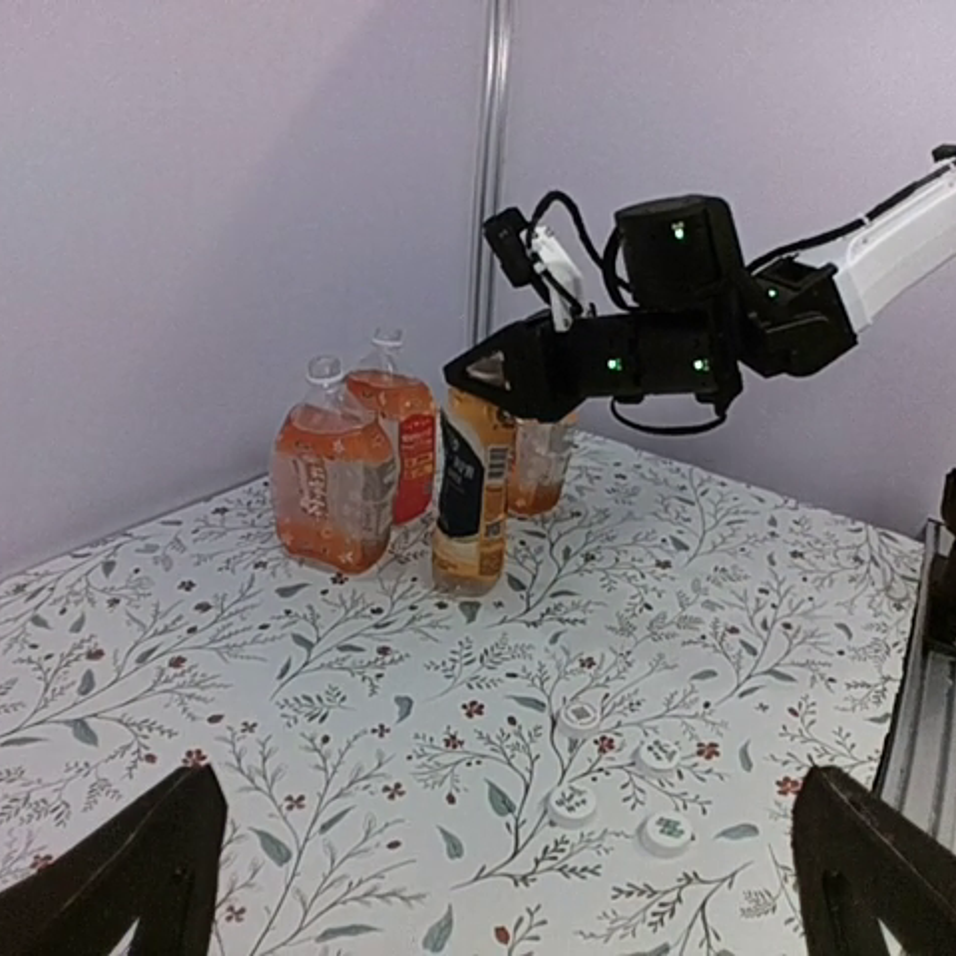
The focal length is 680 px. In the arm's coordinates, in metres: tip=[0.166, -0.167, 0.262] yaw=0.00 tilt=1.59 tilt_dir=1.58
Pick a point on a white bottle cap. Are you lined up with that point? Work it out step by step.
White bottle cap: at (656, 755)
Where the gripper would land if lowered vertically: below the image
Offset right in the image ≈ 0.117 m
Offset up in the image ≈ 0.235 m
Image right, in the arm's axes = (cos(yaw), sin(yaw)) = (cos(0.00), sin(0.00)) = (1.000, 0.000)
Image up, in the arm's axes = (-sin(yaw), cos(yaw)) = (0.000, 1.000)
Move = offset right × image right + offset up × image up = 0.117 × (1.000, 0.000) + 0.235 × (0.000, 1.000) = (0.117, 0.235) m
Goal = tip + move = (0.166, -0.167) + (0.117, 0.235) = (0.283, 0.068) m
Length of the move = √(0.117² + 0.235²) = 0.263 m
Lined up (within 0.02 m)? 0.263 ≥ 0.02, so no
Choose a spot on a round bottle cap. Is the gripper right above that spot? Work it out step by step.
Round bottle cap: at (664, 831)
Where the gripper would land if lowered vertically: below the image
Offset right in the image ≈ 0.113 m
Offset up in the image ≈ 0.174 m
Image right, in the arm's axes = (cos(yaw), sin(yaw)) = (cos(0.00), sin(0.00)) = (1.000, 0.000)
Image up, in the arm's axes = (-sin(yaw), cos(yaw)) = (0.000, 1.000)
Move = offset right × image right + offset up × image up = 0.113 × (1.000, 0.000) + 0.174 × (0.000, 1.000) = (0.113, 0.174) m
Goal = tip + move = (0.166, -0.167) + (0.113, 0.174) = (0.279, 0.007) m
Length of the move = √(0.113² + 0.174²) = 0.207 m
Lined up (within 0.02 m)? 0.207 ≥ 0.02, so no
